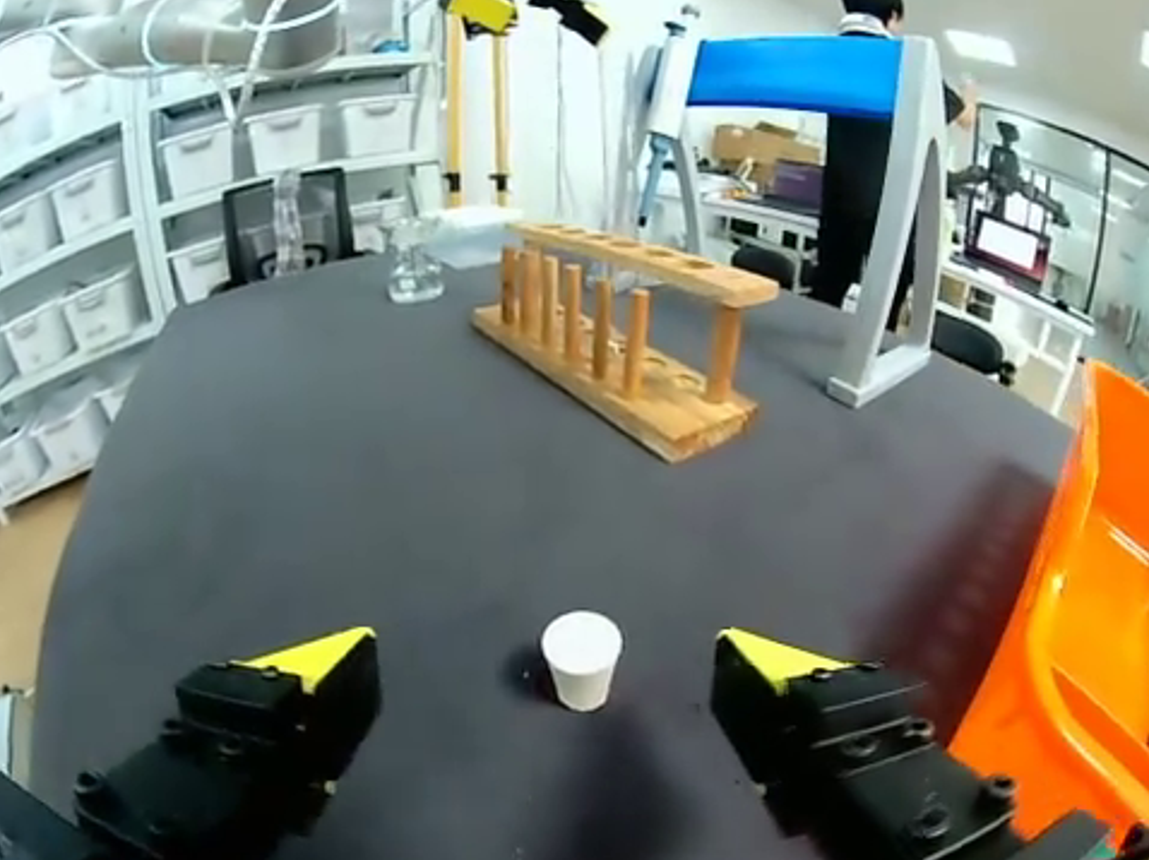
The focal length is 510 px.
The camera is fourteen centimetres above the table.
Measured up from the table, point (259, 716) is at seven centimetres.
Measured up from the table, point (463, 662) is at zero centimetres.
